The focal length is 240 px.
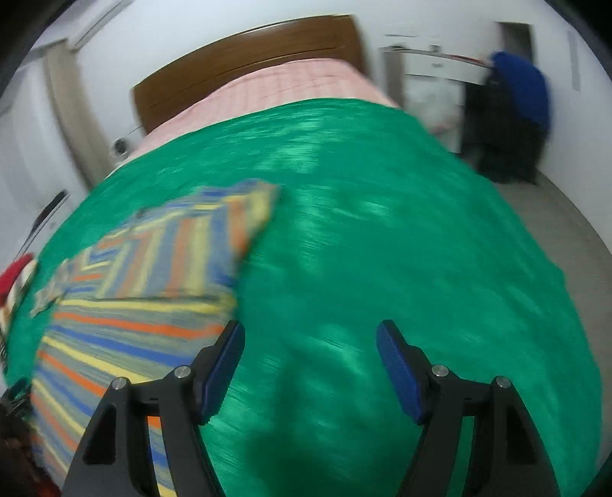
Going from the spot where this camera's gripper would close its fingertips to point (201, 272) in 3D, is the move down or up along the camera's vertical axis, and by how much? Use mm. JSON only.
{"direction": "up", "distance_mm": 26}

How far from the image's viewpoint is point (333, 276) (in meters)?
0.192

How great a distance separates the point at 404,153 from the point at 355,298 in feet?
0.871

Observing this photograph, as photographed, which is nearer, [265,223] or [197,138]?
[265,223]

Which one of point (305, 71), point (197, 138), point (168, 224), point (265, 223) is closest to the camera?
point (265, 223)

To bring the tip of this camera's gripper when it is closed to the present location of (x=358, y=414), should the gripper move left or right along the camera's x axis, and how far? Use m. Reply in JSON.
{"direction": "right", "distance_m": 0.028}

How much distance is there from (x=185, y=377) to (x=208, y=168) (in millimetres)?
469

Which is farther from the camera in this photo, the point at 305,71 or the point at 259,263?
the point at 305,71

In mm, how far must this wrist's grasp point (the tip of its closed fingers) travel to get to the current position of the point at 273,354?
46

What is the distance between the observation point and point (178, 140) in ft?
2.632

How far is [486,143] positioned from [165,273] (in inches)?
66.78

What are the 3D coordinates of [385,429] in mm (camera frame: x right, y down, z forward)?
(45, 100, 108)

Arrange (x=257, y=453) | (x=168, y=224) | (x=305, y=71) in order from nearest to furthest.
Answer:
(x=257, y=453)
(x=168, y=224)
(x=305, y=71)

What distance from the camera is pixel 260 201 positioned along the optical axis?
0.893 ft

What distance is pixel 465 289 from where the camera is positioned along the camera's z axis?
0.535ft

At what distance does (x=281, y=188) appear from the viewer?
0.295 m

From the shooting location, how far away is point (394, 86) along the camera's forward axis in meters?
1.142

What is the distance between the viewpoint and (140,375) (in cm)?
13.9

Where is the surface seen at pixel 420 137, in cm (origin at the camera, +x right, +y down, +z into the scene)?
(23.7, -26.4, 40.9)

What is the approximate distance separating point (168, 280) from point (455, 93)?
5.397 feet

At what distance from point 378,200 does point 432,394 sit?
215 mm

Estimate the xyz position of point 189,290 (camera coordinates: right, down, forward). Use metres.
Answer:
(-0.111, 0.027, 0.199)

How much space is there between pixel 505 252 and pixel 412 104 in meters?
1.311

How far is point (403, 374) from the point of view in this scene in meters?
0.074

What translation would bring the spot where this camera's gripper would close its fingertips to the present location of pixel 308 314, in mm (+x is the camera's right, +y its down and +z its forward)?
(-1, 3, 43)

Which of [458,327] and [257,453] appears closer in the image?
[257,453]

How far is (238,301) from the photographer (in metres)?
0.192
